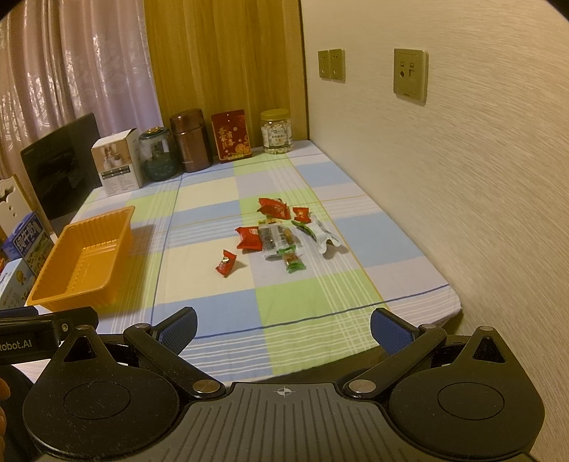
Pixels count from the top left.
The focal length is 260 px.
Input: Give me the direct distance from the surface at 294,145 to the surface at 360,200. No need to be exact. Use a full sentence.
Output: The estimated distance from the surface at 360,200 to the surface at 294,145 is 17 inches.
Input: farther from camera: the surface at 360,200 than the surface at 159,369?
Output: Yes.
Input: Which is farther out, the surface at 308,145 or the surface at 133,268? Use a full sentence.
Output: Of the surface at 308,145 and the surface at 133,268, the one sitting further away is the surface at 308,145.
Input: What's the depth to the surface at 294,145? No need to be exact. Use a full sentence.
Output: The image puts the surface at 294,145 at a depth of 35 inches.
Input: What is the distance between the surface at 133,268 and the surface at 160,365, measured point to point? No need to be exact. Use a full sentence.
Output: Measured point to point, the surface at 133,268 and the surface at 160,365 are 19 inches apart.
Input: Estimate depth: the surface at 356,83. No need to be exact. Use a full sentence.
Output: Measured from the camera, the surface at 356,83 is 20 inches away.
